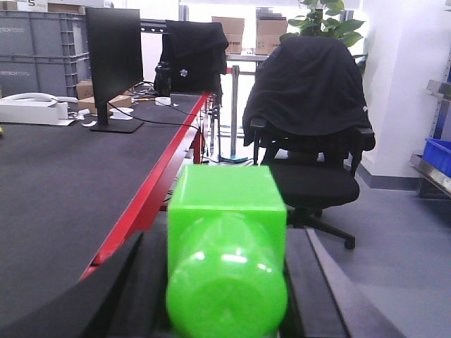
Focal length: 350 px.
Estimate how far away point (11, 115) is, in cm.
141.2
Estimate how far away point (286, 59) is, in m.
1.942
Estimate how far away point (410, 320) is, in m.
1.485
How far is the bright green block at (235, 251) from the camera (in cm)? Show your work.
Actual span ≈ 3.1 cm
Endpoints: (167, 251), (285, 251)
Apparent span = 285 − 167 = 118 px
Depth = focal length × actual span / apparent span = 350 × 3.1 / 118 = 9.2 cm
